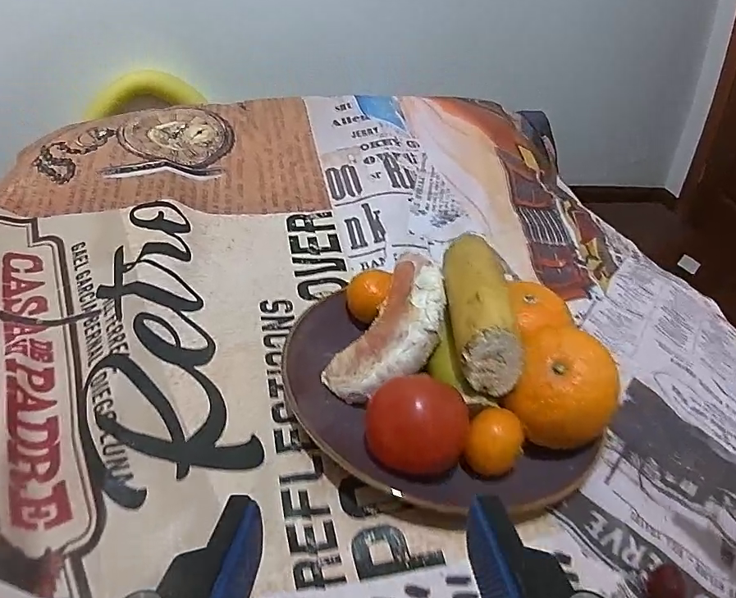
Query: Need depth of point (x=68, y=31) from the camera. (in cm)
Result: 93.2 cm
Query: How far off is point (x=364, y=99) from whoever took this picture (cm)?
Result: 60.3 cm
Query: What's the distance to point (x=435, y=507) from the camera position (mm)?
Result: 207 mm
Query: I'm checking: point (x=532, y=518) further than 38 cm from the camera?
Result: No
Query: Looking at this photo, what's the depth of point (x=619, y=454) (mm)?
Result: 266 mm
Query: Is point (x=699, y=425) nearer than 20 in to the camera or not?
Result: Yes
